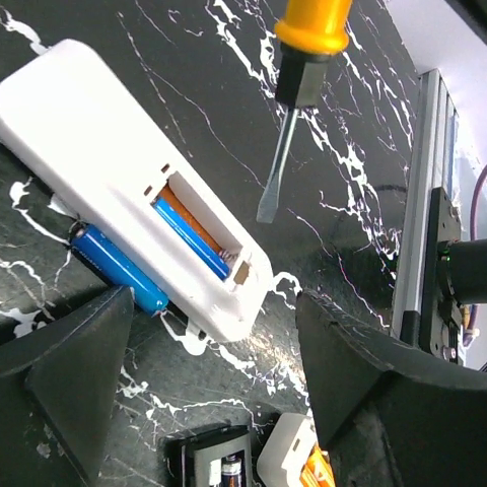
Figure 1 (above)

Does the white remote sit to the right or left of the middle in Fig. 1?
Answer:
Left
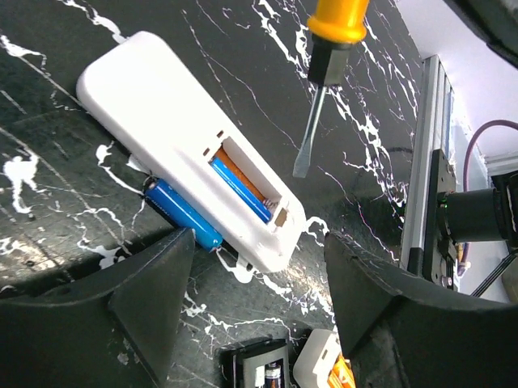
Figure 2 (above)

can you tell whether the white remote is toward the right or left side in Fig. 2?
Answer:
Left
